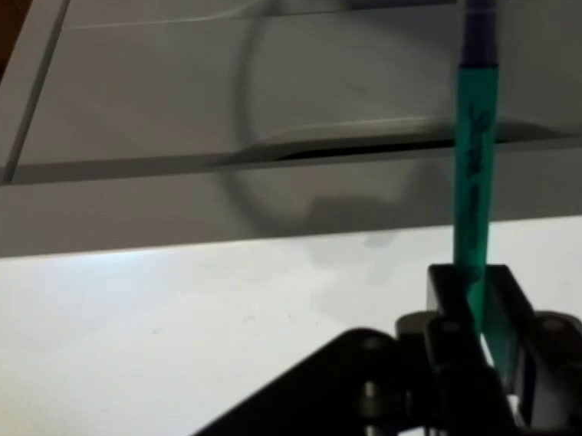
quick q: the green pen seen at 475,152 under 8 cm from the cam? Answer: No
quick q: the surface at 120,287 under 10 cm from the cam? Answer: No
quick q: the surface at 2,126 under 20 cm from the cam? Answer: No
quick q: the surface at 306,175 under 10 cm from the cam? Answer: No
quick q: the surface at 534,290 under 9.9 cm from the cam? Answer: No
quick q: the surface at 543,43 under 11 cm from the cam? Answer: No
